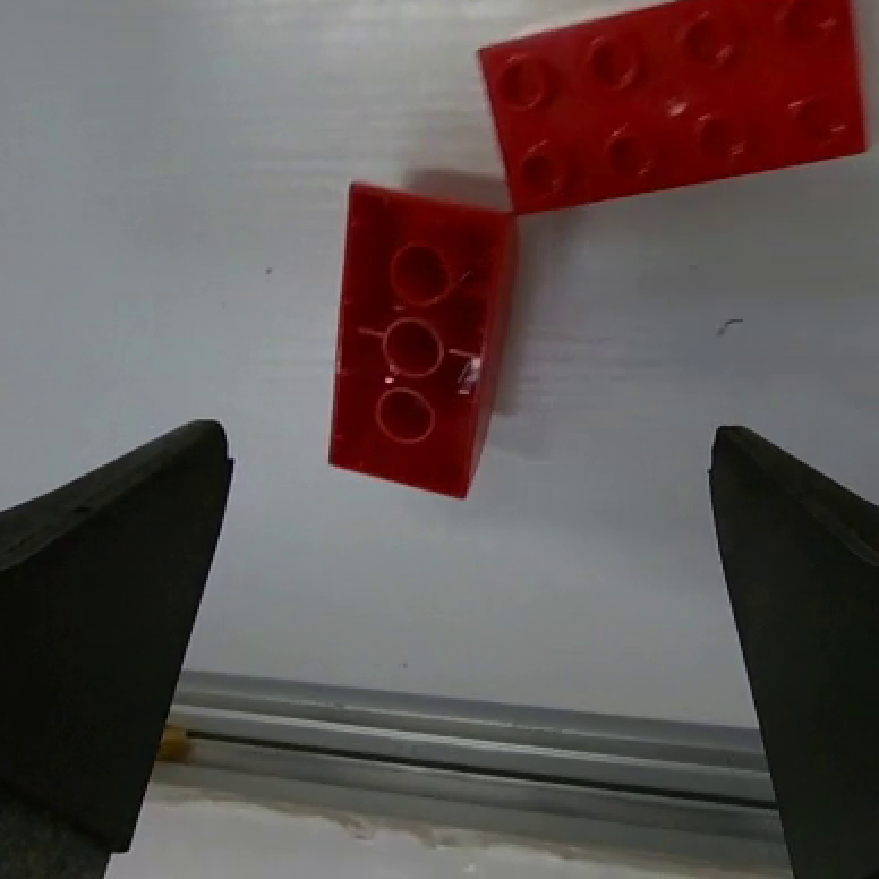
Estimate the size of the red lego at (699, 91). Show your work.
Physical size ≈ 6.2 cm
Opposite edges: (499, 137), (857, 55)
Size in pixels = √((857 - 499)² + (137 - 55)²) = 367 px
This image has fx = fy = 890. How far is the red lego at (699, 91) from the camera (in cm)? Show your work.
Distance from the camera = focal length × physical size / size in pixels = 890 × 6.2 / 367 = 15.0 cm
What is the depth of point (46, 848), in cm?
9.3
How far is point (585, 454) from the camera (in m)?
0.204
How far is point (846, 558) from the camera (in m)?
0.091
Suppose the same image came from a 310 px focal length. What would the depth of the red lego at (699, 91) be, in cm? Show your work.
Distance from the camera = focal length × physical size / size in pixels = 310 × 6.2 / 367 = 5.2 cm
